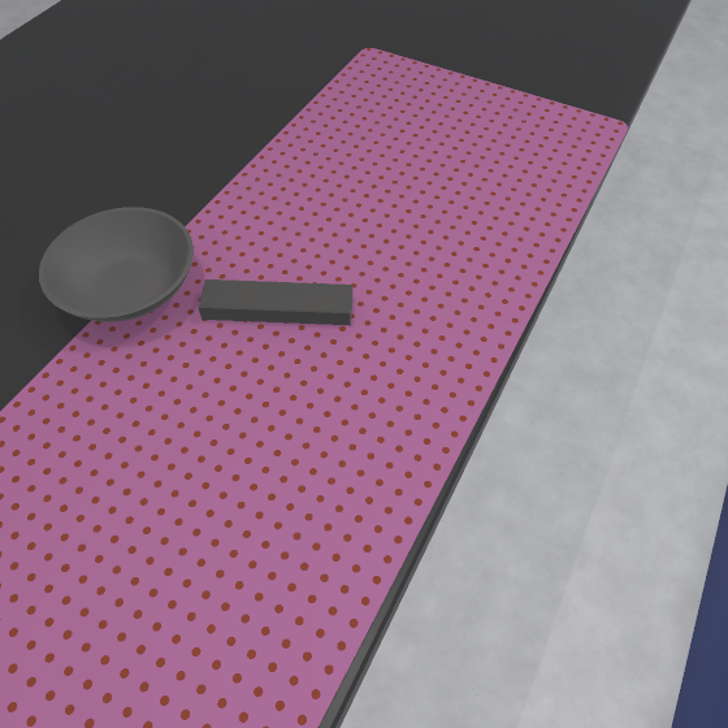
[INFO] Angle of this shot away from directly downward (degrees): 35
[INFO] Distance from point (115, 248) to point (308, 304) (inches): 6.1
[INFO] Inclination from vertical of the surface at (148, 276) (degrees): 90
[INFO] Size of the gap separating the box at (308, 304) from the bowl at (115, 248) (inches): 0.5
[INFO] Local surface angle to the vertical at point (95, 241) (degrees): 37
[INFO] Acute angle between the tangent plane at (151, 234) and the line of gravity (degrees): 38
